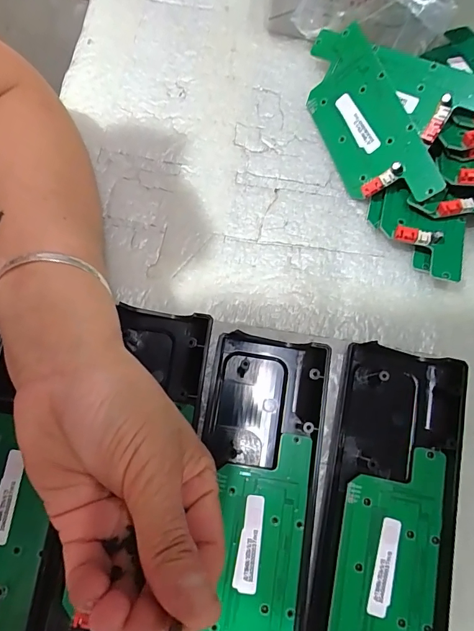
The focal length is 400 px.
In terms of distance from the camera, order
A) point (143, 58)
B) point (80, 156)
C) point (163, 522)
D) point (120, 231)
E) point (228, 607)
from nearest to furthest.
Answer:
point (163, 522) → point (228, 607) → point (80, 156) → point (120, 231) → point (143, 58)

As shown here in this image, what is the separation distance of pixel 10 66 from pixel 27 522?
261 mm

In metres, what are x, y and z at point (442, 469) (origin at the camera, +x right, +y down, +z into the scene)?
(0.120, 0.090, 0.237)

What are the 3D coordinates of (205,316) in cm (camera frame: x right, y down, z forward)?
(-1.9, 0.1, 24.6)

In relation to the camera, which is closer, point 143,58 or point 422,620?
point 422,620

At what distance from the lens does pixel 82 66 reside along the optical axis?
0.309 metres

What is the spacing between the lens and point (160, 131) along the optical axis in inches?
11.78

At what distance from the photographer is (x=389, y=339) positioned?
0.868ft

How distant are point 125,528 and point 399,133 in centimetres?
28.1

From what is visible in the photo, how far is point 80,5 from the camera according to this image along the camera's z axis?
4.262 ft

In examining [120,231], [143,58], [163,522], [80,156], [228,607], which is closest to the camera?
[163,522]

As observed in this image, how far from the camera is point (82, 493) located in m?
0.170

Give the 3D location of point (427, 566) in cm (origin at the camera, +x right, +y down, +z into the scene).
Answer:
(10.5, 13.8, 22.4)

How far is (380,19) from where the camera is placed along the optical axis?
29.1 cm

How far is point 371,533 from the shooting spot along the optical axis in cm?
22.7

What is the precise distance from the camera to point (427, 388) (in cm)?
25.2

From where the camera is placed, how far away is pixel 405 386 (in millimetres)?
252

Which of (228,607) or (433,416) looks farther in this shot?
(433,416)

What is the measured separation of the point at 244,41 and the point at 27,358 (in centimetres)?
29.2

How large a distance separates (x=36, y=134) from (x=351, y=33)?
0.226 metres

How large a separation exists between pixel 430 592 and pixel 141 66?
0.398 m

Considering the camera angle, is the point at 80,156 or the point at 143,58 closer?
the point at 80,156

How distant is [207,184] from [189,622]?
25.0 cm
